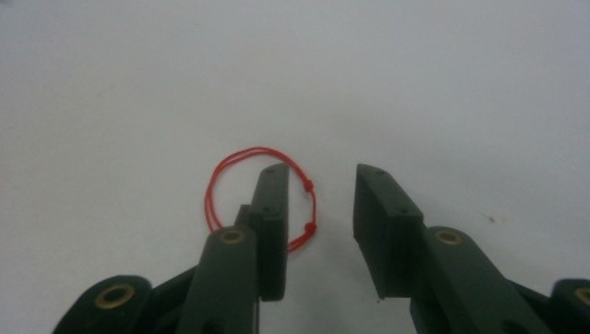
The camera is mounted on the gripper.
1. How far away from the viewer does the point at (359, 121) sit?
~15.6 cm
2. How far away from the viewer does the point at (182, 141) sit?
~15.4 cm
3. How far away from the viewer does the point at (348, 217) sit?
~13.0 cm
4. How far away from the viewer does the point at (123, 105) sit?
~16.7 cm
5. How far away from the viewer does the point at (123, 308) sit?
~5.4 cm
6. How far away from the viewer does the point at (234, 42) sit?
~19.1 cm
